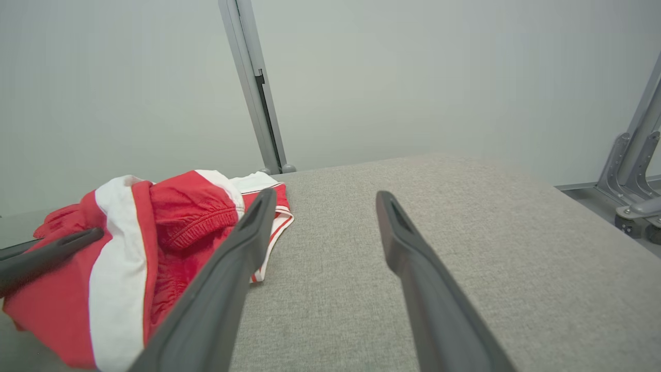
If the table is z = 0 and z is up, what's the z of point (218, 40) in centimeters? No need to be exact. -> 20 cm.
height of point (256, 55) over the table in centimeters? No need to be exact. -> 16 cm.
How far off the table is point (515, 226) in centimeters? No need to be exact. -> 0 cm.
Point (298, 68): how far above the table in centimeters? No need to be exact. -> 12 cm.
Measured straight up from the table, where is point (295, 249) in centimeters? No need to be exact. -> 0 cm.
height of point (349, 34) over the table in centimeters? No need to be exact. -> 18 cm.
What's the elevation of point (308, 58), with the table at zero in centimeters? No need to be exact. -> 14 cm.
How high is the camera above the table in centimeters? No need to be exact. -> 18 cm.
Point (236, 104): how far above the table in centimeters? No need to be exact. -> 6 cm.
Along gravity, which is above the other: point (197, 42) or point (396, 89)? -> Point (197, 42).
